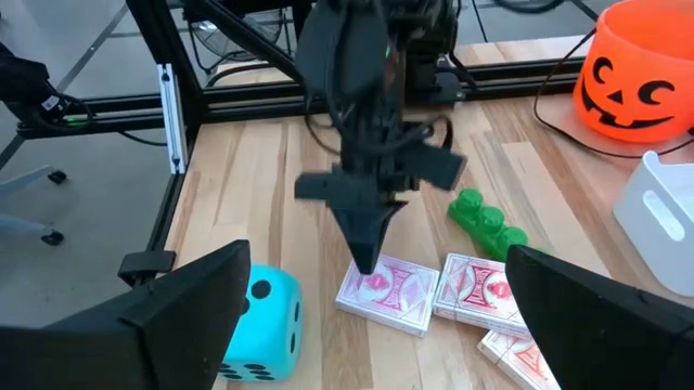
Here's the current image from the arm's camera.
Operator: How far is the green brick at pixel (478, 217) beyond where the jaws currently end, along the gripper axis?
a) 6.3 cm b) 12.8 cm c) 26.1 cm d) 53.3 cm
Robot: c
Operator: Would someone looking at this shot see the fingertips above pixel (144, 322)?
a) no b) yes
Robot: b
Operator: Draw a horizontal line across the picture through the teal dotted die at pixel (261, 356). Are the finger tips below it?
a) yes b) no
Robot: b
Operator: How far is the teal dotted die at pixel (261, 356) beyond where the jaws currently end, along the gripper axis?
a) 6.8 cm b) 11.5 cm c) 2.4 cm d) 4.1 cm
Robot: b
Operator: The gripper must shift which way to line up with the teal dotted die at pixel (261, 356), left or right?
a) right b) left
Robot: b
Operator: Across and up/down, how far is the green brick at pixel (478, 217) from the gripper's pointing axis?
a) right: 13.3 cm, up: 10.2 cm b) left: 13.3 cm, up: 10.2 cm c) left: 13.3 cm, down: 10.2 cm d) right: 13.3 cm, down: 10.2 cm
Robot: d
